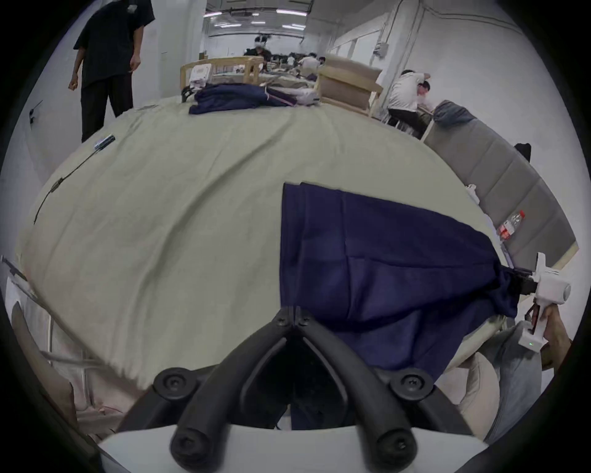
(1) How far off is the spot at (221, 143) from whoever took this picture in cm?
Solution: Somewhere near 29.7 cm.
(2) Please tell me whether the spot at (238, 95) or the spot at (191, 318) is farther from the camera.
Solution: The farther one is the spot at (238, 95).
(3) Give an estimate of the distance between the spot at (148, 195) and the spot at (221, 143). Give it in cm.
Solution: Around 17.7 cm, point to point.
